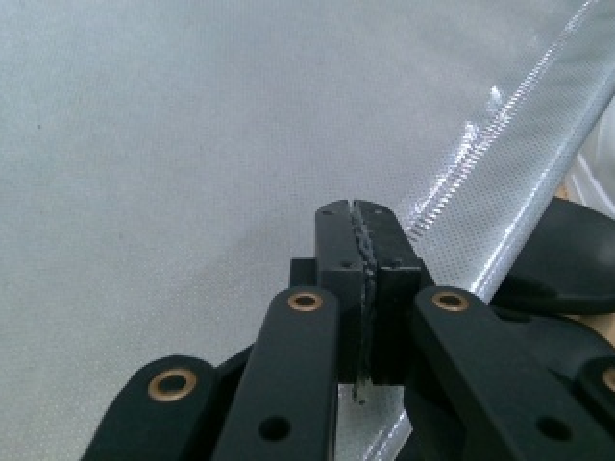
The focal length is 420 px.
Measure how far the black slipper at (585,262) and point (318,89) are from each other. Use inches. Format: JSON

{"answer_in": 8.6}

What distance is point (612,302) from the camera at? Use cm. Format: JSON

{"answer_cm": 26.9}

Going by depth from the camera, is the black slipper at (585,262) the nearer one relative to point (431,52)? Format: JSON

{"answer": false}

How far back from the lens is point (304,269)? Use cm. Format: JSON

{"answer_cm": 10.5}

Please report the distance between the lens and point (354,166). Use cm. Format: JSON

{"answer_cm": 19.0}

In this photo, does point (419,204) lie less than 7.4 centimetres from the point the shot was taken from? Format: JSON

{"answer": false}

